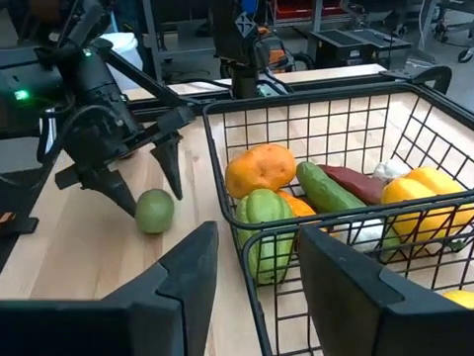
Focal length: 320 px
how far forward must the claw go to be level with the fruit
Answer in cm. 24.7 centimetres
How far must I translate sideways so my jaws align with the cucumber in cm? 10.8 centimetres right
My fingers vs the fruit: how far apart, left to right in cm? 10.1 centimetres left
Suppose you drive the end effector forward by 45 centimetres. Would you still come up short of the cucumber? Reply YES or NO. NO
